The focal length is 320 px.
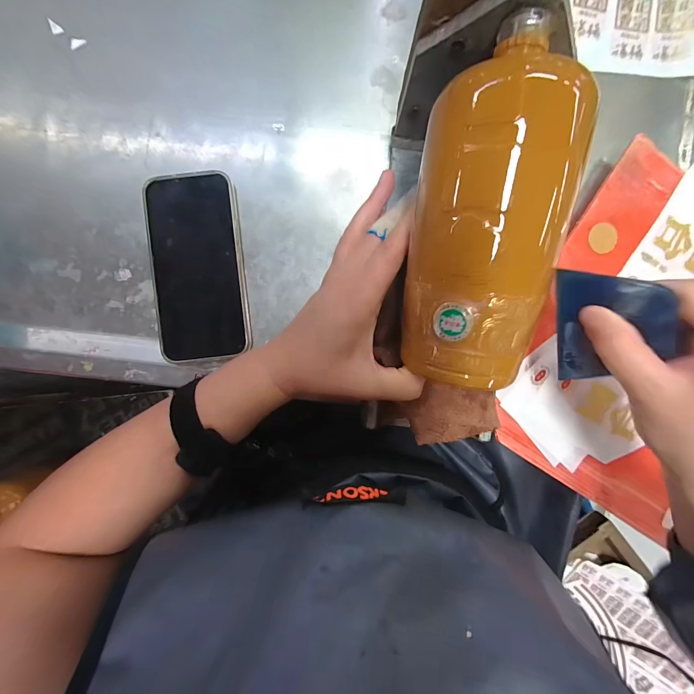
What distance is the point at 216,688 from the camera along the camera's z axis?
12.3 centimetres

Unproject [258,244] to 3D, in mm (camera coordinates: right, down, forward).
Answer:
(-78, -91, 281)

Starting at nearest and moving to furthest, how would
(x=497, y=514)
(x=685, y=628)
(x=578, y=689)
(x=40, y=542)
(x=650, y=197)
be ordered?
(x=578, y=689) → (x=685, y=628) → (x=40, y=542) → (x=650, y=197) → (x=497, y=514)

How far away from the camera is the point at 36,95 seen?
0.281 meters

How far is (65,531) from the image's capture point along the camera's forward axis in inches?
8.48

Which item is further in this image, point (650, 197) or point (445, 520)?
point (650, 197)

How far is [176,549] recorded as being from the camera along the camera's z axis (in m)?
0.168

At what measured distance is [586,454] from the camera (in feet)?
0.938

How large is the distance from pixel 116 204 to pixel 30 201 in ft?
0.273

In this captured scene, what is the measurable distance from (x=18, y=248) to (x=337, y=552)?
14.27 inches

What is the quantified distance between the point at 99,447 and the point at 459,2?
0.360 metres

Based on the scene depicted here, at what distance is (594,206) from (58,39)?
0.484 metres

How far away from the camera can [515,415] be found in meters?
0.279

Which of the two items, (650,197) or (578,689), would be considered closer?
(578,689)

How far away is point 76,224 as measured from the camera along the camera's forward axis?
0.928 feet

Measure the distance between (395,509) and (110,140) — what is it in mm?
377

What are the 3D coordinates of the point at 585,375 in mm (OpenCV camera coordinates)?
(167, 20, 224)

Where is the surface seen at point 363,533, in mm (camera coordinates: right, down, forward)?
(9, 100, 172)

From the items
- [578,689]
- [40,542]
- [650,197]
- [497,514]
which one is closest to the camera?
[578,689]

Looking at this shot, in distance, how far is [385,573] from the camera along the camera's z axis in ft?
0.524

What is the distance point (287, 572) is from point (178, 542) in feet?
0.215

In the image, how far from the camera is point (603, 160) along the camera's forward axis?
0.931ft

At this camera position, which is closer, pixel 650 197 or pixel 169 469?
pixel 169 469
